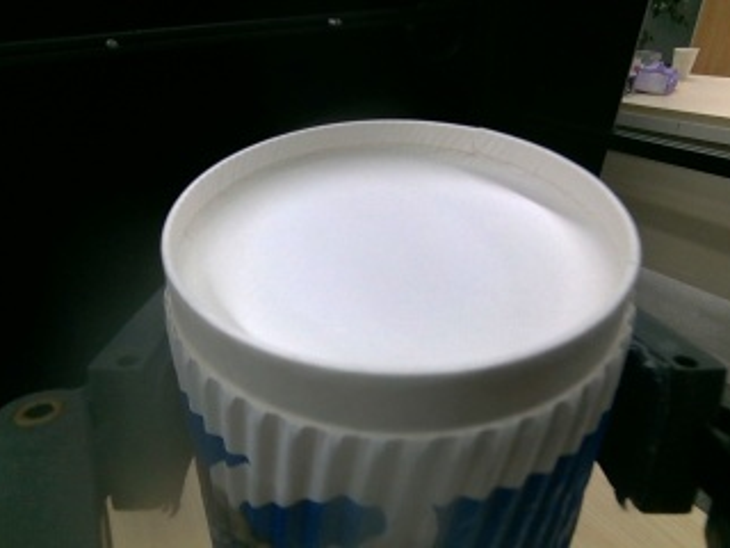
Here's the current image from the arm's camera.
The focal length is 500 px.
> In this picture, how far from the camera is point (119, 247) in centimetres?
Approximately 105.1 centimeters.
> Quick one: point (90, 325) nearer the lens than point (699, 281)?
Yes.
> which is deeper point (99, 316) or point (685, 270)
Point (685, 270).
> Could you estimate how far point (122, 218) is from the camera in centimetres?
Approximately 103.0 centimeters.
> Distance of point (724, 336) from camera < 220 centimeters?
Yes.
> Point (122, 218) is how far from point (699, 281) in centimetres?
Approximately 158.3 centimeters.
